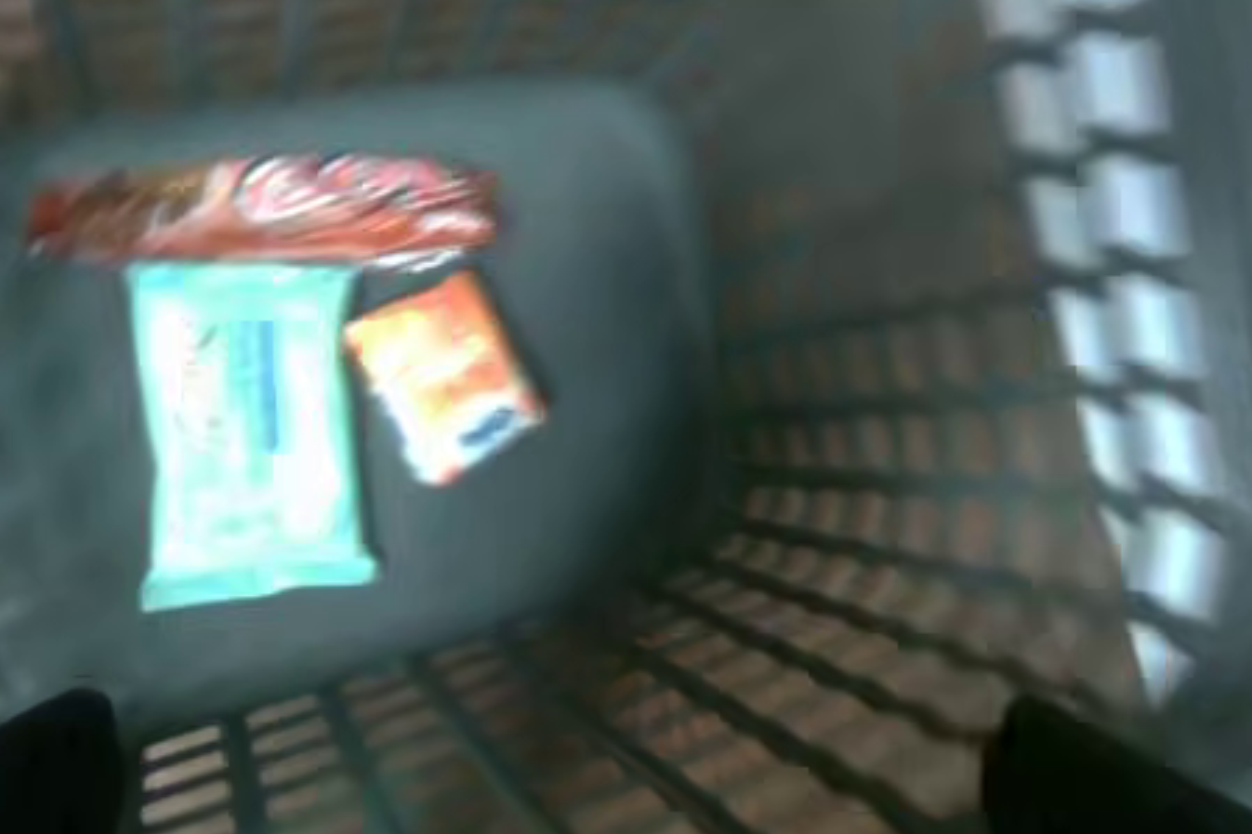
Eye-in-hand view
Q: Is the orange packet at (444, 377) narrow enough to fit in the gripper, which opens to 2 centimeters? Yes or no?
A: No.
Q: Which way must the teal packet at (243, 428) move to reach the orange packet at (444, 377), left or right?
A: right
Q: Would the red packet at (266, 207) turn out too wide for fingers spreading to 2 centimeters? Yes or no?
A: Yes.
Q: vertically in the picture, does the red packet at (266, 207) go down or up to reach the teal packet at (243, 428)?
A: down
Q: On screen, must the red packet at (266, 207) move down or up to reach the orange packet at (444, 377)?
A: down
